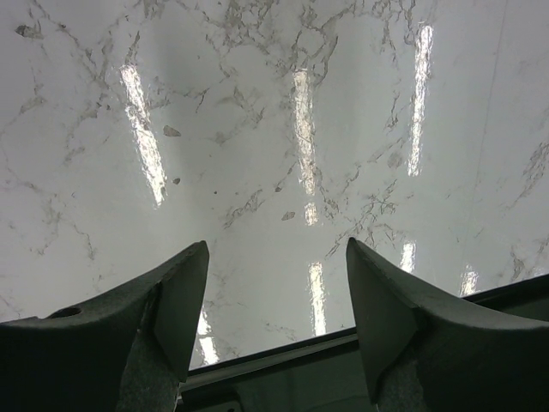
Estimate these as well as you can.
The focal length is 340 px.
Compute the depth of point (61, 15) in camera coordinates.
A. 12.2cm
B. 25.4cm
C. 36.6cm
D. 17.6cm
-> D
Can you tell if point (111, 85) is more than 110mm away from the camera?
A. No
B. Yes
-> B
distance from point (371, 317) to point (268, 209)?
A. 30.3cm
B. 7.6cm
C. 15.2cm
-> C
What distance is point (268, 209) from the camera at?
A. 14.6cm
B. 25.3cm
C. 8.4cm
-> B
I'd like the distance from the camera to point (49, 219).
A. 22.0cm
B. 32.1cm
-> A
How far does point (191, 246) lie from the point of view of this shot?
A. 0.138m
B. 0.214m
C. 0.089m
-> A
